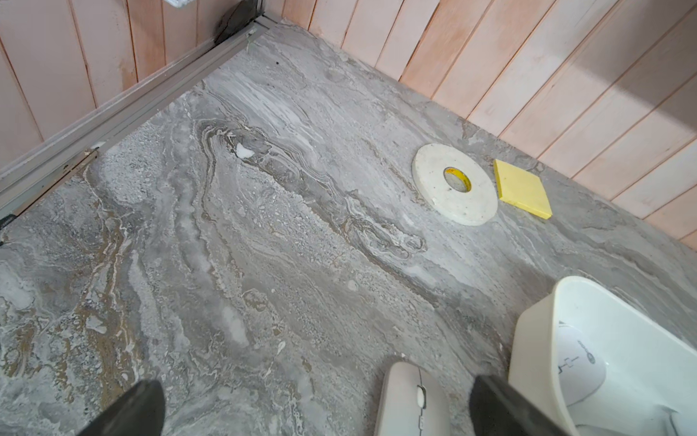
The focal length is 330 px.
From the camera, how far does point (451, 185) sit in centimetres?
44.6

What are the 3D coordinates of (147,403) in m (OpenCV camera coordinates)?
(-0.054, 0.046, 0.085)

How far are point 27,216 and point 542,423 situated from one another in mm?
339

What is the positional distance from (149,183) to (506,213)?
1.415 ft

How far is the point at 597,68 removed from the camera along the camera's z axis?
488mm

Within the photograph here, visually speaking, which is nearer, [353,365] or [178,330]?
[178,330]

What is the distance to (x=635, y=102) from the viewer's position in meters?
0.503

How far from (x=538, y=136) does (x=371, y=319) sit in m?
0.452

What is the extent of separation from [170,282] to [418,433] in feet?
0.696

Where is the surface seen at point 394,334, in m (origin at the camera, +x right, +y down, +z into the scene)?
(0.039, 0.097, 0.302)

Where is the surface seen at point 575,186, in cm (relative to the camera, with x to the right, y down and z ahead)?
(35.8, -4.9, 55.7)

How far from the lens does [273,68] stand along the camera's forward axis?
1.484 ft

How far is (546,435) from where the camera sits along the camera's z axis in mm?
74

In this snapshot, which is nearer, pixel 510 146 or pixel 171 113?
pixel 171 113

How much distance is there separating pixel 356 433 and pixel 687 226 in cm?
67.1

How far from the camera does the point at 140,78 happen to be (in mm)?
408

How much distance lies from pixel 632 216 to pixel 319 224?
0.541 m

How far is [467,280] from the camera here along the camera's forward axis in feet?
1.212

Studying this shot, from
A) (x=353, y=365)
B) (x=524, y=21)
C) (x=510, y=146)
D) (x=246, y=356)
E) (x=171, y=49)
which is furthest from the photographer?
(x=510, y=146)

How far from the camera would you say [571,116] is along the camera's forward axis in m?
0.538

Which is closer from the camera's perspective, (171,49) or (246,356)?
(246,356)

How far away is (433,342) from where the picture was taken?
0.313m

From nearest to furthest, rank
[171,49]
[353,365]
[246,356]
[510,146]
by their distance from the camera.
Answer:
[246,356], [353,365], [171,49], [510,146]
